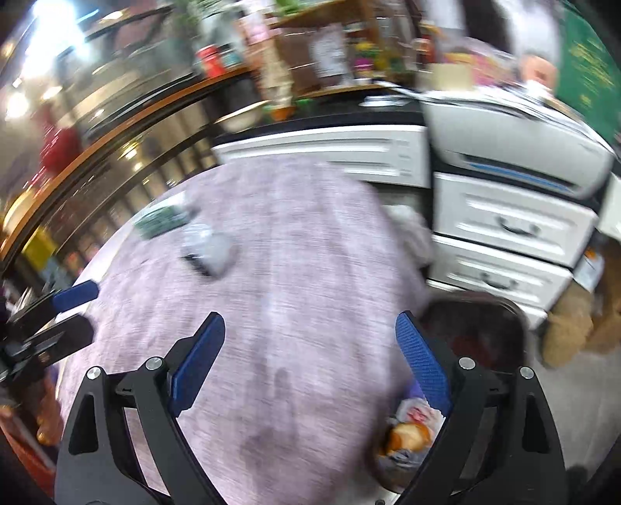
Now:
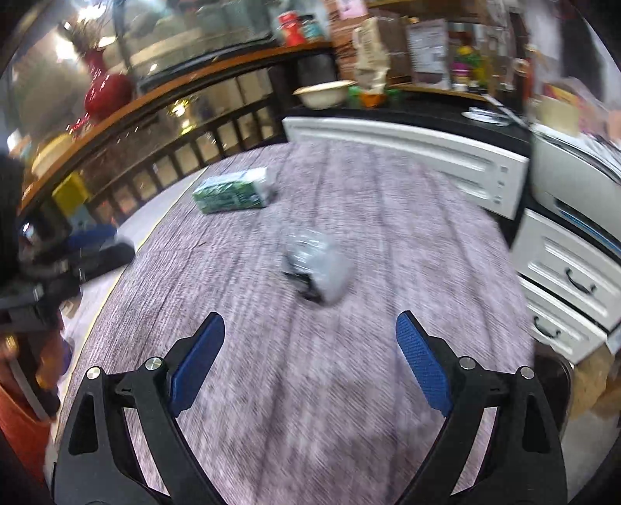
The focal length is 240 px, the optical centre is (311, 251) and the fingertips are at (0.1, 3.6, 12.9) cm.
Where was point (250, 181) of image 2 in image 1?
[171, 204]
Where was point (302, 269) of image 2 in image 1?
[187, 253]
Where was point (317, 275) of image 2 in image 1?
[200, 255]
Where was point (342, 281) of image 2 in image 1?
[223, 257]
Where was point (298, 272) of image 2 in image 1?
[185, 255]
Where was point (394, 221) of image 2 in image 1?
[275, 209]
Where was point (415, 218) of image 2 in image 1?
[293, 202]
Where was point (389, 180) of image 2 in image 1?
[282, 178]
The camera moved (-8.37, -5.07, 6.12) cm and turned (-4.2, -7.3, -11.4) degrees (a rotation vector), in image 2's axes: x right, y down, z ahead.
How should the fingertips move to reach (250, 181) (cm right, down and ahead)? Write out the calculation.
Match in image 1: (171, 204)
Lens distortion: too large to triangulate
Estimated depth ≈ 30.2 cm
Right of the camera ≈ -8.1 cm
Down from the camera ≈ -9.3 cm
Offset = (right, down, depth) - fingertips = (-8.1, -9.3, 30.2) - (0.1, 3.6, 12.9) = (-8.2, -12.9, 17.3) cm
Would the fingertips close on that exact spot? no
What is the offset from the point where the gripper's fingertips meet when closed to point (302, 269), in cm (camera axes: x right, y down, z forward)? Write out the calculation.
Match in image 1: (187, 253)
Lens distortion: too large to triangulate
Estimated depth ≈ 17.6 cm
Right of the camera = (x - centre x) × depth / focal length = (302 - 311) × 17.6 / 240 = -0.7 cm
Down from the camera = (y - centre y) × depth / focal length = (269 - 251) × 17.6 / 240 = 1.3 cm
Offset = (right, down, depth) - fingertips = (-0.7, 1.3, 17.6) - (0.1, 3.6, 12.9) = (-0.8, -2.3, 4.7) cm
Would the fingertips close on that exact spot? no
